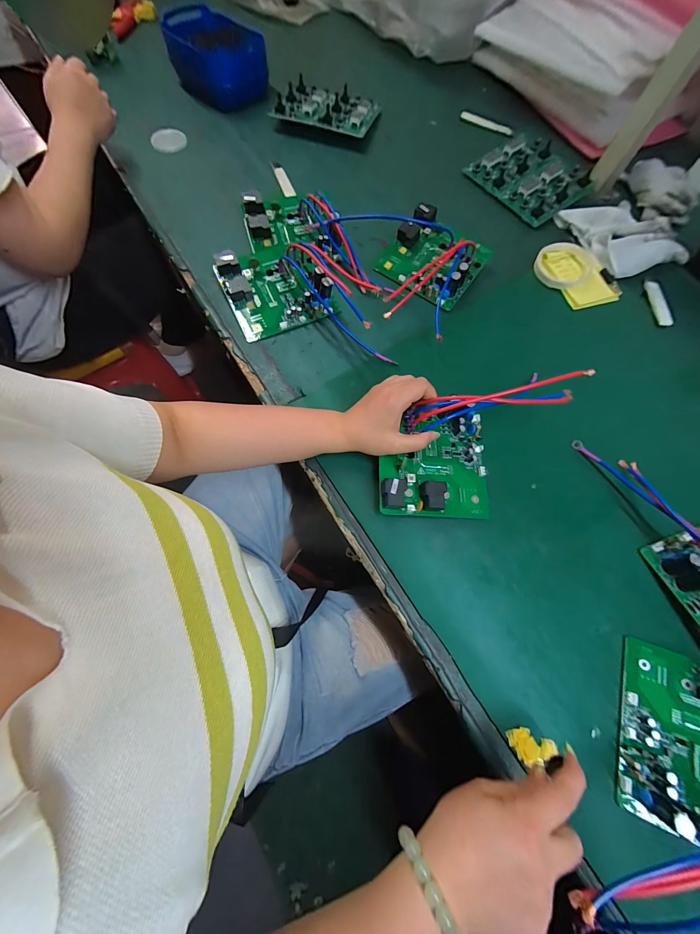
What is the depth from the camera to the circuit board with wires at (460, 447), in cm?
36.8
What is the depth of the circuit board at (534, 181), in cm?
62.3
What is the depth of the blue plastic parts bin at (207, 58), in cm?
69.2
